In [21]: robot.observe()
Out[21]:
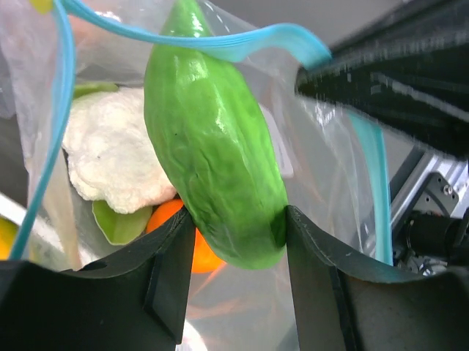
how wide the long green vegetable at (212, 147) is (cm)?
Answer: 4.6 cm
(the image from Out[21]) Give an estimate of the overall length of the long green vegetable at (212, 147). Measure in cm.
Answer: 10.2 cm
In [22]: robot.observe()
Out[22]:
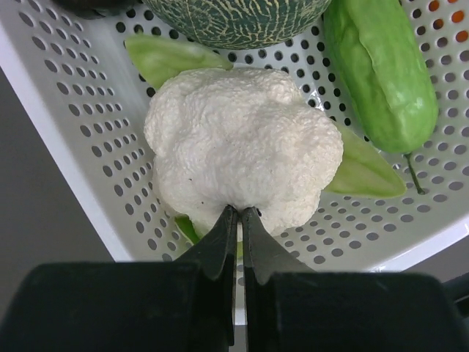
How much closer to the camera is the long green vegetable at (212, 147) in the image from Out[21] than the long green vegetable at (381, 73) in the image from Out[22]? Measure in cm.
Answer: 6.5 cm
